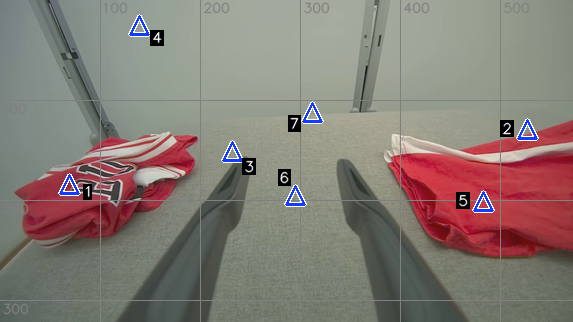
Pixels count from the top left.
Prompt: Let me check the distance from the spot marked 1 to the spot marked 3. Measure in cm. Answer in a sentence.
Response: The spot marked 1 and the spot marked 3 are 20.0 centimetres apart.

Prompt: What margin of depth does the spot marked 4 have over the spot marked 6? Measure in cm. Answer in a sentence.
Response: Along the viewing axis, the spot marked 4 lies beyond the spot marked 6 by 41.0 centimetres.

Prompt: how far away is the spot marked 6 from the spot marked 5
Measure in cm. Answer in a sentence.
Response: Between the spot marked 5 and the spot marked 6, the distance is 20.6 centimetres.

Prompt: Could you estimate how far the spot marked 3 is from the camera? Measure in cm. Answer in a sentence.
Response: The range from the camera to the spot marked 3 is 35.8 centimetres.

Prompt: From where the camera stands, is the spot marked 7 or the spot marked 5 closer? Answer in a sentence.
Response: Of the two, the spot marked 7 and the spot marked 5, the one nearest the camera is the spot marked 5.

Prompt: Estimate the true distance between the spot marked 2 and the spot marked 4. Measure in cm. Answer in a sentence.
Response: The spot marked 4 lies at a distance from the spot marked 2 of about 104.6 centimetres.

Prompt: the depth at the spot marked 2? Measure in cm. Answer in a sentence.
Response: The camera sees the spot marked 2 at a depth of 40.3 centimetres.

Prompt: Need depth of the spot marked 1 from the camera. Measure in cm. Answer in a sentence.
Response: The z-distance from the camera to the spot marked 1 is 22.3 centimetres.

